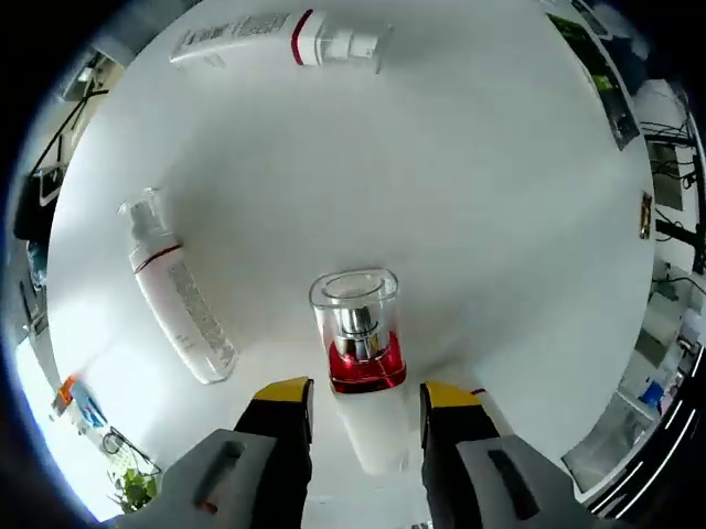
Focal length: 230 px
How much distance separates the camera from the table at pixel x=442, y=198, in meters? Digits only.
0.111
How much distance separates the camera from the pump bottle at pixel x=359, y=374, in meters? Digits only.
0.098
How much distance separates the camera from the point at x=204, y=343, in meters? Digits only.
0.101
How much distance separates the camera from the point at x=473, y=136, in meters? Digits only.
0.099
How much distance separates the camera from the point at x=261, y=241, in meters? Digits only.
0.111
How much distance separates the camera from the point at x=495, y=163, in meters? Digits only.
0.105
